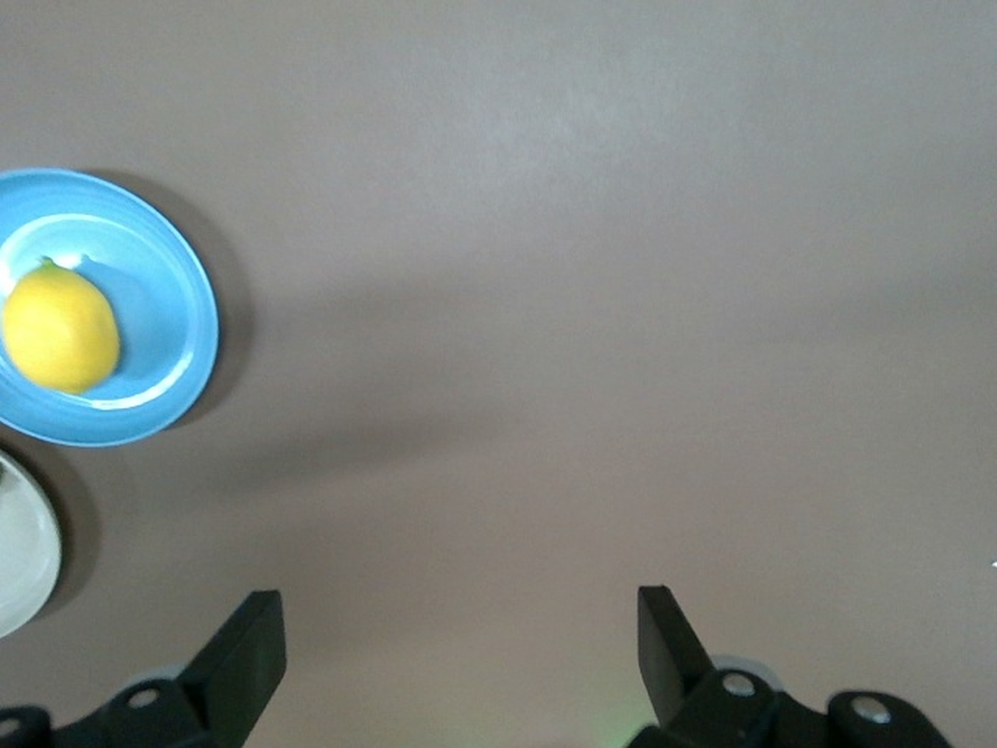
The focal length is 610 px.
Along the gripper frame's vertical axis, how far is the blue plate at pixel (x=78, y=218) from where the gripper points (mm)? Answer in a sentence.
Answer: Offset is 140 millimetres up.
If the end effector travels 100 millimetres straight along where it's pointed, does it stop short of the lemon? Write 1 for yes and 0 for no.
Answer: 1
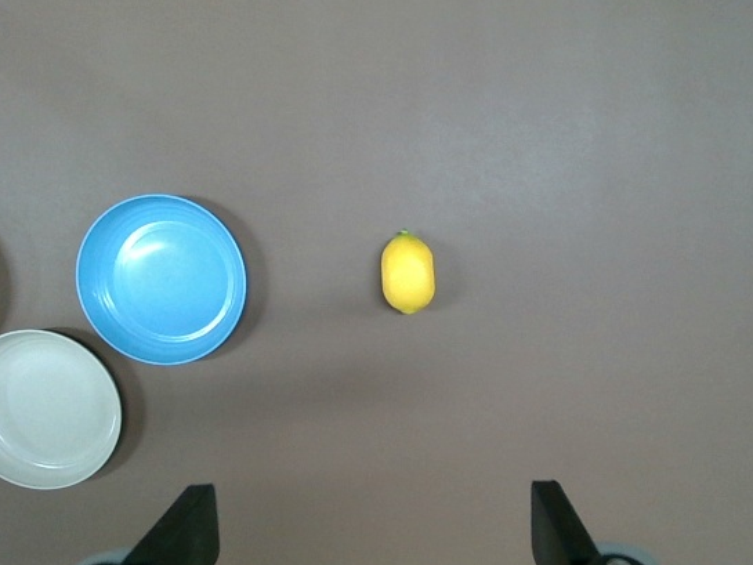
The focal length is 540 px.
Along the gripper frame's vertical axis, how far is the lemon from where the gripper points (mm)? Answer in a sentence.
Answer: Offset is 47 millimetres up.
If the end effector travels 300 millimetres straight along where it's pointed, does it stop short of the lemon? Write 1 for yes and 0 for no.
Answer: 1
